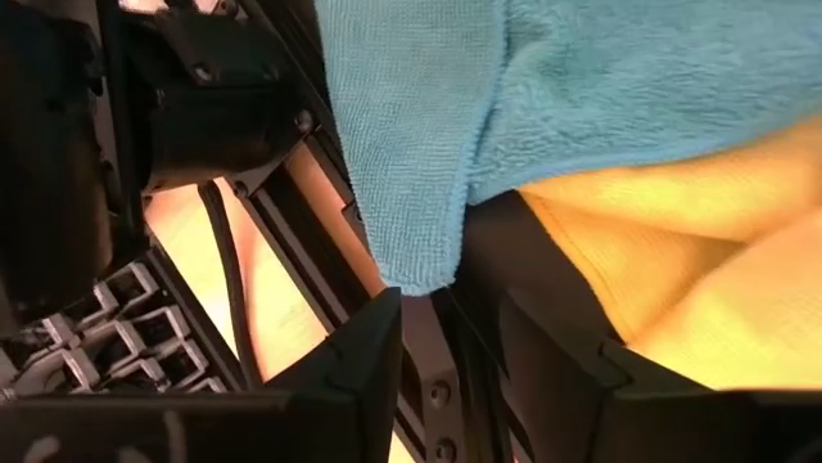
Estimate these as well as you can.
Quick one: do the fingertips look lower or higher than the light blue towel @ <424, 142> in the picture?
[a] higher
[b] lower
[b] lower
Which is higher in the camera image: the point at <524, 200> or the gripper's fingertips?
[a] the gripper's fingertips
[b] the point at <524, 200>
[b] the point at <524, 200>
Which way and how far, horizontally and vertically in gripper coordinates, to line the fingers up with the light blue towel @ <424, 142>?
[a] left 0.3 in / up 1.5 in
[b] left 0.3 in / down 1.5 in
[a] left 0.3 in / up 1.5 in
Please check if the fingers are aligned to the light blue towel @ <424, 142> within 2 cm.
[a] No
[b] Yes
[a] No
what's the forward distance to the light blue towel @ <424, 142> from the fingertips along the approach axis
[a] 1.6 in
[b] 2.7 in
[a] 1.6 in
